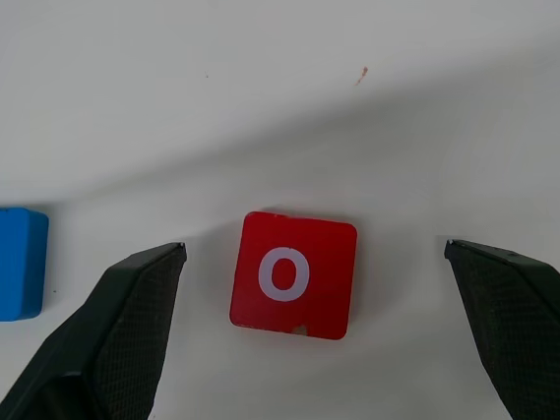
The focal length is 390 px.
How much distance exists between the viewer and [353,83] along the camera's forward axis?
12.1cm

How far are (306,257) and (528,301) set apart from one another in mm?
49

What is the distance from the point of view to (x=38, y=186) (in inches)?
4.58

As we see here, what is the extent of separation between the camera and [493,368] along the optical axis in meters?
0.081

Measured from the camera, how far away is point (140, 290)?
72 millimetres

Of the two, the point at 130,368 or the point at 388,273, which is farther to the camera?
the point at 388,273

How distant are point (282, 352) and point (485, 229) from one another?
0.220 ft

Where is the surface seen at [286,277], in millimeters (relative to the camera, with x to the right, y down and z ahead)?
(2, 17, 99)

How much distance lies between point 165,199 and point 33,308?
4.8cm

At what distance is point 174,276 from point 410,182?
0.071 m

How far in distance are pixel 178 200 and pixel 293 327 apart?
0.164 feet

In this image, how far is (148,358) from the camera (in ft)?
0.246

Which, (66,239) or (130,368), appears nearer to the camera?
(130,368)

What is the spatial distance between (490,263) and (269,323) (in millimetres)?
53

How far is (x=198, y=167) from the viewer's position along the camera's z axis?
4.58 inches

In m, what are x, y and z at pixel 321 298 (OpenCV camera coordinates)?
(0.011, 0.023, 0.098)

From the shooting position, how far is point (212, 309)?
0.351 feet

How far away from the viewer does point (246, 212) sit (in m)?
0.114

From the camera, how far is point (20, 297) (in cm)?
10.3

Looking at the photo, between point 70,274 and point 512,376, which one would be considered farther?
point 70,274

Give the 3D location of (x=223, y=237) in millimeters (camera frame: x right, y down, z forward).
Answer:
(-16, 8, 112)
